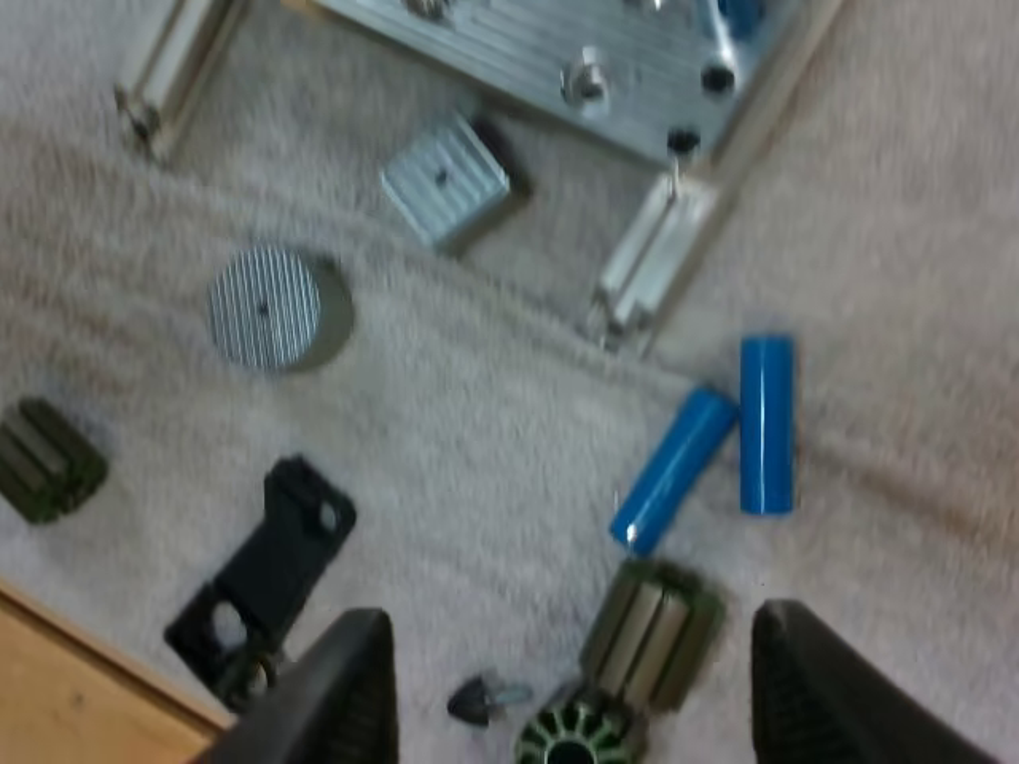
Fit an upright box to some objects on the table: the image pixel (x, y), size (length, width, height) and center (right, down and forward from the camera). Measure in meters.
1. round metal cylinder: [650, 635]; [0.045, 0.037, 0.035]; [0.051, 0.088, 0.340] m
2. round metal cylinder: [274, 309]; [0.052, 0.049, 0.028]; [-0.090, -0.027, 0.392] m
3. black plastic bracket: [231, 634]; [0.096, 0.044, 0.018]; [-0.098, 0.082, 0.394] m

